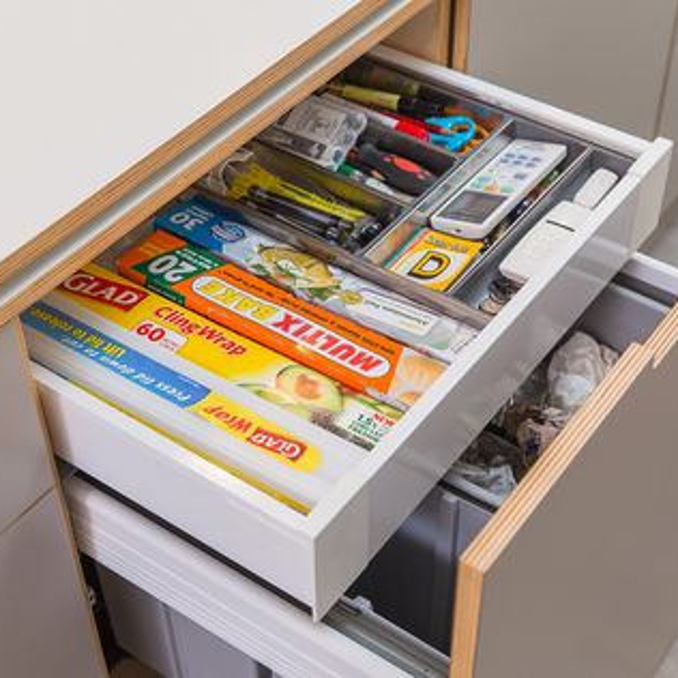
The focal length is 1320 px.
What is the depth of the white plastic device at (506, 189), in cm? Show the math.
Endpoints: (449, 234), (545, 142)
True size ≈ 10.2 cm
Size in pixels = √((545 - 449)² + (234 - 142)²) = 133 px
Depth = focal length × true size / size in pixels = 1320 × 10.2 / 133 = 101.2 cm
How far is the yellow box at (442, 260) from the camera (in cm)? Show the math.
Endpoints: (389, 268), (484, 242)
True size ≈ 7.2 cm
Size in pixels = √((484 - 389)² + (268 - 242)²) = 98 px
Depth = focal length × true size / size in pixels = 1320 × 7.2 / 98 = 97.0 cm
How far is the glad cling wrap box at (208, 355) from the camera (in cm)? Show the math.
Endpoints: (70, 279), (387, 432)
True size ≈ 23.3 cm
Size in pixels = √((387 - 70)² + (432 - 279)²) = 352 px
Depth = focal length × true size / size in pixels = 1320 × 23.3 / 352 = 87.4 cm
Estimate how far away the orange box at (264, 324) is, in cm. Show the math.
Endpoints: (127, 248), (427, 390)
True size ≈ 22.7 cm
Size in pixels = √((427 - 127)² + (390 - 248)²) = 332 px
Depth = focal length × true size / size in pixels = 1320 × 22.7 / 332 = 90.3 cm
